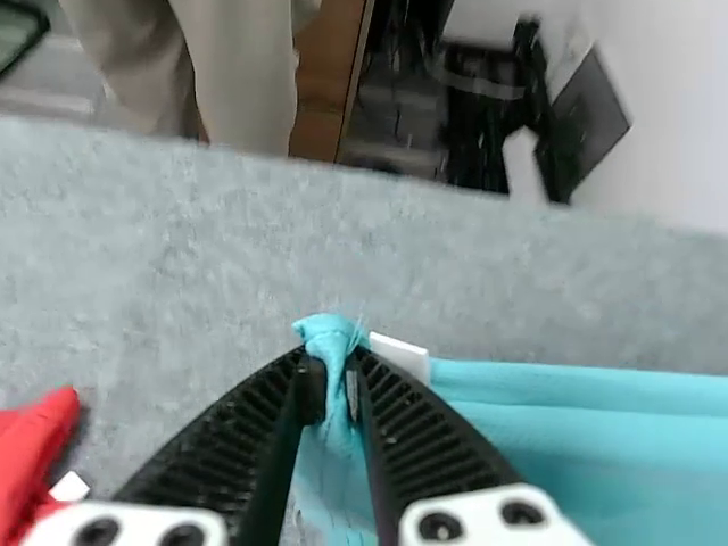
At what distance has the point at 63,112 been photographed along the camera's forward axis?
1208 millimetres

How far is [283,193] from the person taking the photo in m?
0.41

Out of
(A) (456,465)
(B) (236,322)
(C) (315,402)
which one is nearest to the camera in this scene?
(A) (456,465)

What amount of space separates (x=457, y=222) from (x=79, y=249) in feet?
0.92

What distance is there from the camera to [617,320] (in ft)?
1.24

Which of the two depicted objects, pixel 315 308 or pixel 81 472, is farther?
pixel 315 308

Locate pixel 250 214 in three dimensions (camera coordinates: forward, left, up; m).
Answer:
(0.395, 0.076, 0.039)

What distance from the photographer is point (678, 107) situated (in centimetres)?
80.1

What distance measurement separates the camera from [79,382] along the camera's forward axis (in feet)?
1.07

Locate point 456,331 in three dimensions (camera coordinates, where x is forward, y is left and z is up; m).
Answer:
(0.362, -0.074, -0.046)

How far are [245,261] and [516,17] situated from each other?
1.18 m

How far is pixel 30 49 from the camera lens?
1.29m

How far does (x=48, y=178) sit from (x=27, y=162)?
0.02 metres

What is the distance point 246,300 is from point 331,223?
0.291 feet

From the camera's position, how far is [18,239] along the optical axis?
368mm

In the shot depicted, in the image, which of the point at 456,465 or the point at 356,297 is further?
the point at 356,297

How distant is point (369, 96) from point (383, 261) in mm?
1073

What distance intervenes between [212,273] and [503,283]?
213 millimetres

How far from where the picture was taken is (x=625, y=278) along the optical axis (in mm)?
396

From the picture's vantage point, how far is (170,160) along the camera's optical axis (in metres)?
0.41

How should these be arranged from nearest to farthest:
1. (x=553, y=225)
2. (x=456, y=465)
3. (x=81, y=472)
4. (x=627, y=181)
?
(x=456, y=465)
(x=81, y=472)
(x=553, y=225)
(x=627, y=181)

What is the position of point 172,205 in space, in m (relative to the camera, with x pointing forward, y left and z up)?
(0.393, 0.135, 0.046)
